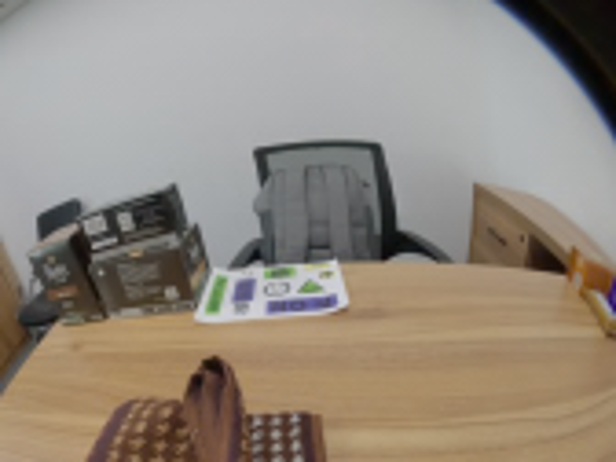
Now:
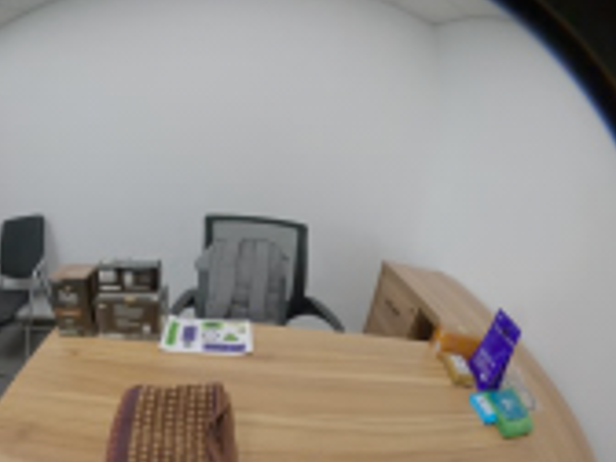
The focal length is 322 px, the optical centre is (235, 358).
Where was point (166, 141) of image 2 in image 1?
[191, 89]
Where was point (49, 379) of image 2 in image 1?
[37, 393]
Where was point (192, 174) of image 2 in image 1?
[231, 116]
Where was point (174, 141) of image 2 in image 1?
[200, 87]
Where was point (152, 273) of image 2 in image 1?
[160, 205]
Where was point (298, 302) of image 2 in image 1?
[391, 238]
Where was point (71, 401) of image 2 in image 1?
[55, 428]
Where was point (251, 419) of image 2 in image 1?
[365, 445]
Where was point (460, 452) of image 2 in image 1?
out of view
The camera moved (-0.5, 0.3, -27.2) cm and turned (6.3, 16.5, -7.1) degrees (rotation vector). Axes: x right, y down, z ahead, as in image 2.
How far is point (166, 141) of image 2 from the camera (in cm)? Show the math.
Match in image 1: (191, 89)
Lens distortion: too large to triangulate
Depth by eye ≈ 138.1 cm
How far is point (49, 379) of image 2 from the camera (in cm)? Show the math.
Match in image 1: (37, 393)
Lens distortion: too large to triangulate
Depth by eye ≈ 54.5 cm
